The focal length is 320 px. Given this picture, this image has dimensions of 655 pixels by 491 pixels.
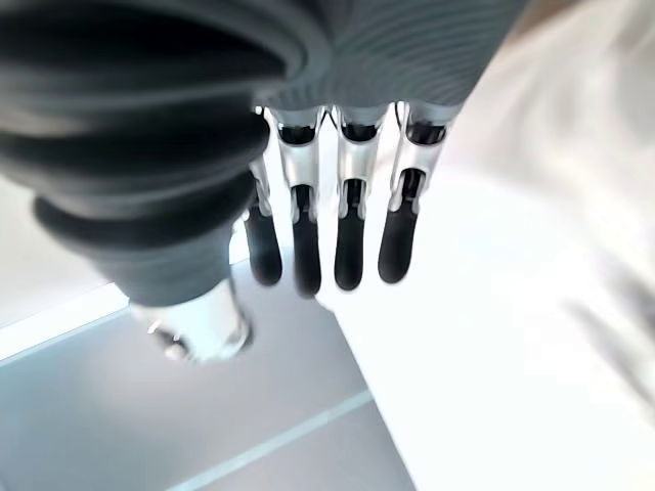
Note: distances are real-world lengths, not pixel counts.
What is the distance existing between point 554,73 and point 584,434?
0.993 feet

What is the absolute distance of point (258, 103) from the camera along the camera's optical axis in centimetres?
6.0

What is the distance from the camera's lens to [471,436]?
50.4cm

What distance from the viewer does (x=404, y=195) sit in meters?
0.137

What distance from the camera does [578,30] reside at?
0.234 metres

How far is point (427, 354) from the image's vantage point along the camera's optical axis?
52.8cm

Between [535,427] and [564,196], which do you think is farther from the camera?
[535,427]

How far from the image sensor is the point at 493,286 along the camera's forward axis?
1.062ft

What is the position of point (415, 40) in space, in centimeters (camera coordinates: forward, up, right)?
(6.2, 4.2, 2.0)

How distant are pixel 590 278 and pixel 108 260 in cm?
30.2

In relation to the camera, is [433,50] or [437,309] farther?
[437,309]

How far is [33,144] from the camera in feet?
0.166

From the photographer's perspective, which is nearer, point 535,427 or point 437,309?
point 535,427

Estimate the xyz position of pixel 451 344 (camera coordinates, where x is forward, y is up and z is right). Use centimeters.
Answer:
(43.9, -11.3, 18.9)

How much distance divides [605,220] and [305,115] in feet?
0.866

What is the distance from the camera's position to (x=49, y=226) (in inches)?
2.62

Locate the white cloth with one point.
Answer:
(511, 307)

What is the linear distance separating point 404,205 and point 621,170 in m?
0.216
